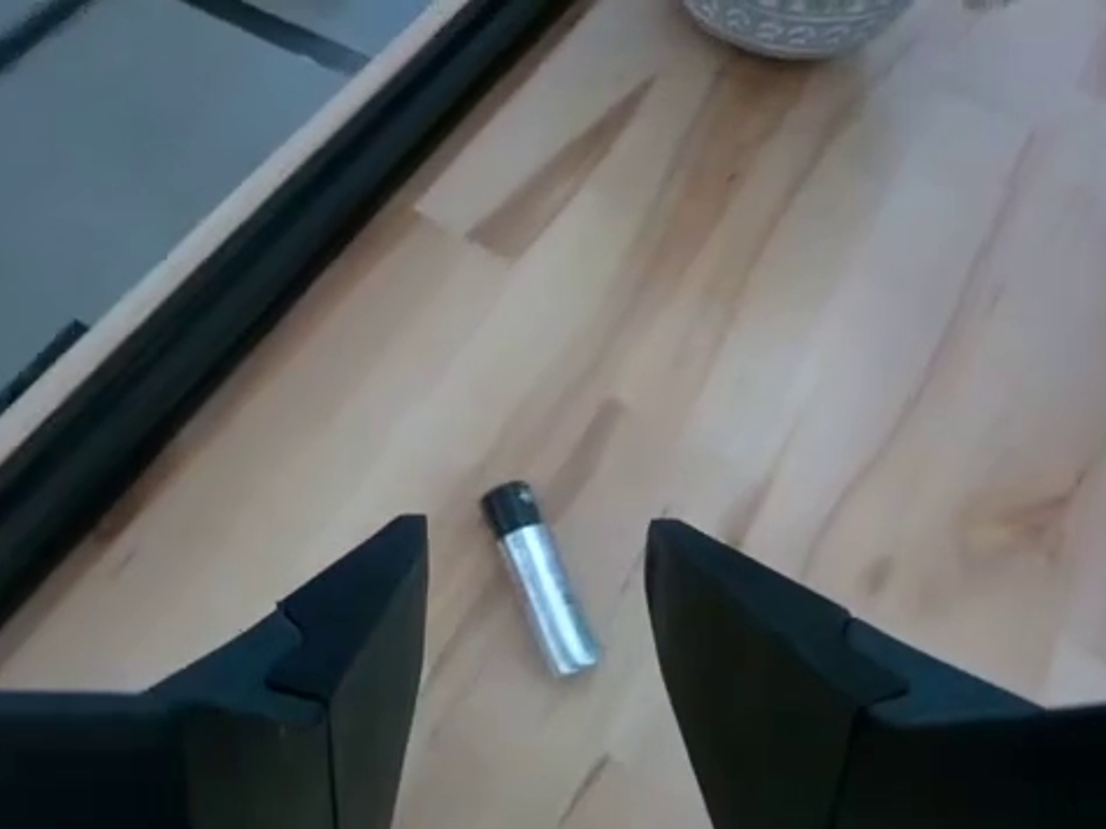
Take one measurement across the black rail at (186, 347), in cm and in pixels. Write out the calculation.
True size: about 2.6 cm
Endpoints: (152, 313), (221, 382)
Apparent size = sqrt((221 - 152)^2 + (382 - 313)^2) = 98 px
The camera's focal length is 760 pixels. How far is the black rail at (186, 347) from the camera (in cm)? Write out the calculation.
Distance = focal length * true size / apparent size = 760 * 2.6 / 98 = 20.2 cm
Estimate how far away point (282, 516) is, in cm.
20.0
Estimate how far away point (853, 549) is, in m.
0.199
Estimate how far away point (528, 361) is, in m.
0.223
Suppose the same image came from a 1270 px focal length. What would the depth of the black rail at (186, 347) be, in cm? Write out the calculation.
Distance = focal length * true size / apparent size = 1270 * 2.6 / 98 = 33.7 cm
